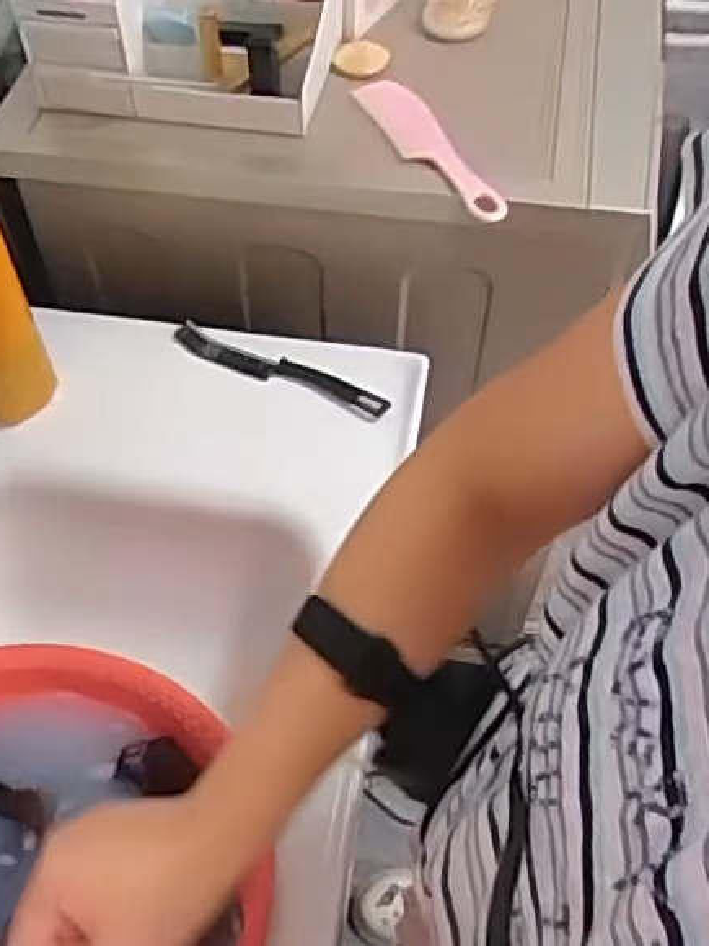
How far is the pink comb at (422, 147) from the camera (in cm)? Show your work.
Edge pixels: (373, 81), (489, 223)
Real size across the line of sight ~ 15.9 cm
Size in pixels = sqrt((489 - 373)**2 + (223 - 81)**2) = 183 px
Focal length ~ 940 px
Distance = focal length * real size / size in pixels = 940 * 15.9 / 183 = 81.7 cm
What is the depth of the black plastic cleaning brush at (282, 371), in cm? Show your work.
Edge pixels: (174, 334), (388, 410)
Real size across the line of sight ~ 20.3 cm
Size in pixels = sqrt((388 - 174)**2 + (410 - 334)**2) = 227 px
Distance = focal length * real size / size in pixels = 940 * 20.3 / 227 = 84.1 cm
